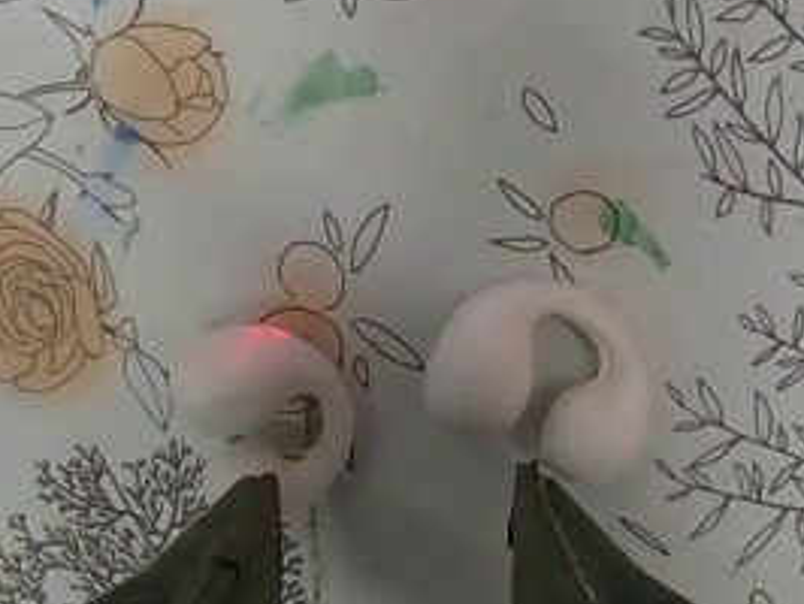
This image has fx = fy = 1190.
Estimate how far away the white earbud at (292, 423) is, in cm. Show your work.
True size ≈ 2.6 cm
Edge pixels: (204, 338), (341, 471)
Size in the image = sqrt((341 - 204)^2 + (471 - 338)^2) = 191 px
Depth = focal length * true size / size in the image = 1190 * 2.6 / 191 = 16.2 cm
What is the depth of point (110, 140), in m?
0.159
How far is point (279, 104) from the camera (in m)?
0.151
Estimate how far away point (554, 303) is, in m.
0.147
